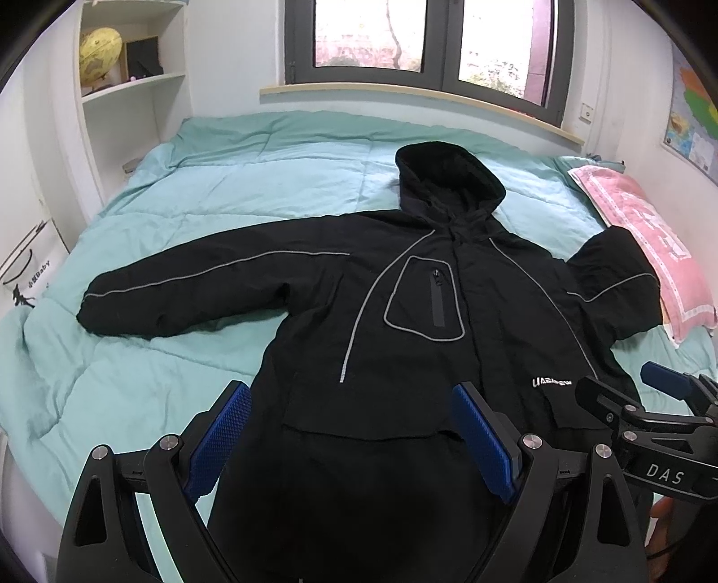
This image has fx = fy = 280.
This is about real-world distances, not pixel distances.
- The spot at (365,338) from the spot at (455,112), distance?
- 85.9 centimetres
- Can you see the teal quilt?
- yes
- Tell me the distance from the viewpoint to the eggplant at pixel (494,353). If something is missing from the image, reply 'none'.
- none
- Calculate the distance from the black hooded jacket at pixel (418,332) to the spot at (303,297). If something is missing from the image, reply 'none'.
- 12.9 centimetres
